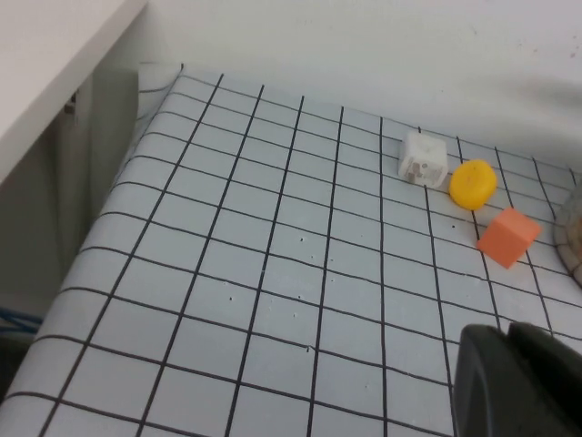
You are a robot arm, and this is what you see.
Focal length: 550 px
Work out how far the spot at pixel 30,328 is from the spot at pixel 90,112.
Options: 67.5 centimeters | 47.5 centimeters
47.5 centimeters
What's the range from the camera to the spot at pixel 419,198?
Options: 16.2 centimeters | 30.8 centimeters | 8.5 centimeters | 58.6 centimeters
58.6 centimeters
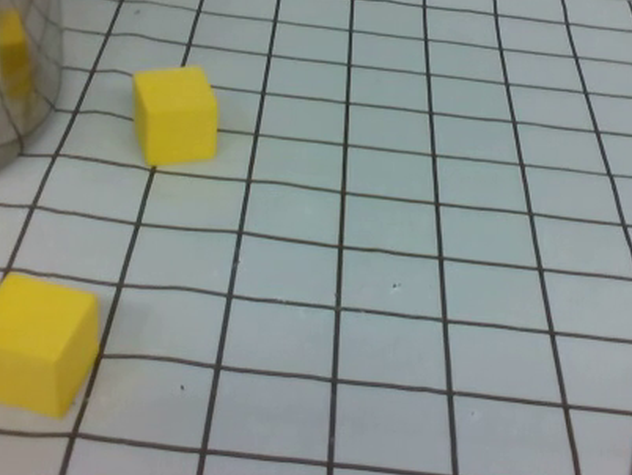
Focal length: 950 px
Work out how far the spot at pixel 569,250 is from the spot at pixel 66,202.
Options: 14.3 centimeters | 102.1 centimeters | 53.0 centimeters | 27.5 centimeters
27.5 centimeters
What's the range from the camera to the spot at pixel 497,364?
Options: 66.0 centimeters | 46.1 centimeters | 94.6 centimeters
46.1 centimeters
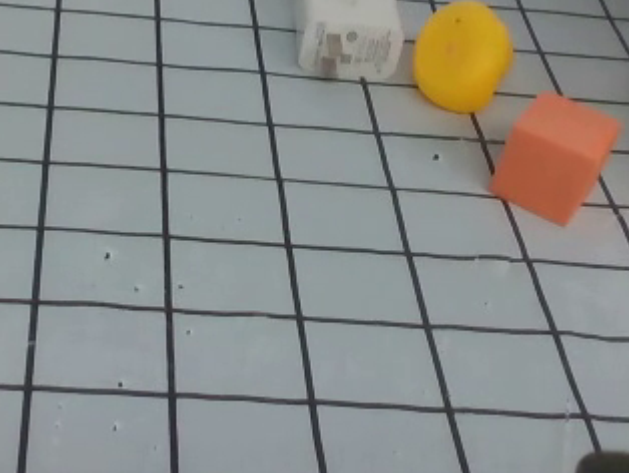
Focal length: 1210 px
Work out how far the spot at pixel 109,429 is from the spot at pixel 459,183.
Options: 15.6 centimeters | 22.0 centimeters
22.0 centimeters
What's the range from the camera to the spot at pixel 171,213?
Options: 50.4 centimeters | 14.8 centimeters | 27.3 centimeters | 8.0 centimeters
50.4 centimeters
